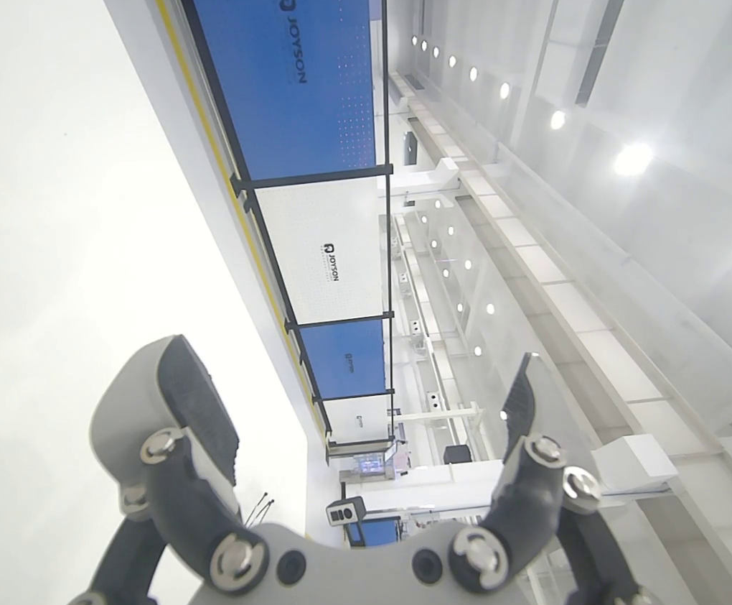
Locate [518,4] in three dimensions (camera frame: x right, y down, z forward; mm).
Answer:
(1833, -3572, 4273)

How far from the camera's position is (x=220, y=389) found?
0.445m

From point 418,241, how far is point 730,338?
17.883 ft

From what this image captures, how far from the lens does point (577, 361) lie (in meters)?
3.799

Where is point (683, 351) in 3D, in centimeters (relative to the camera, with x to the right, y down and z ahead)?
(272.5, 42.2, 275.3)

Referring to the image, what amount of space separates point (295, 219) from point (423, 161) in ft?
17.833

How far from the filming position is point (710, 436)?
8.298 ft

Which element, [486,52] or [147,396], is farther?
[486,52]

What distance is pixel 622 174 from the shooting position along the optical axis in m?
3.175

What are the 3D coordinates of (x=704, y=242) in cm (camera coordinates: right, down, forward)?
(258.8, -45.7, 253.0)

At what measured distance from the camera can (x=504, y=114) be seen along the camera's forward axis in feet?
15.857

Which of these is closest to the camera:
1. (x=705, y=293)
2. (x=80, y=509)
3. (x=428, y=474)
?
(x=80, y=509)

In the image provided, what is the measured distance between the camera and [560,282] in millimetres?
3920

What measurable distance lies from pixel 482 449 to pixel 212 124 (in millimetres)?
5445

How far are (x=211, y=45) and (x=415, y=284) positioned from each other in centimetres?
535.8

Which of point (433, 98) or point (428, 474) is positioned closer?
point (428, 474)

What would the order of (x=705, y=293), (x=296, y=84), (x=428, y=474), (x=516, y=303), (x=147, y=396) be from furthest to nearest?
(x=516, y=303) > (x=428, y=474) > (x=705, y=293) > (x=296, y=84) > (x=147, y=396)

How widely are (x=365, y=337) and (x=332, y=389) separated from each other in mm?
799

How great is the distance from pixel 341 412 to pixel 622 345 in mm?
2985

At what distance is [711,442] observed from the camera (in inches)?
99.24

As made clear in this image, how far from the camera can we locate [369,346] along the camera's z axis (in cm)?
294.8

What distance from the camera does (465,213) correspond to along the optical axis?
5.976m

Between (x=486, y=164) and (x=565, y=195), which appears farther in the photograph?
(x=486, y=164)
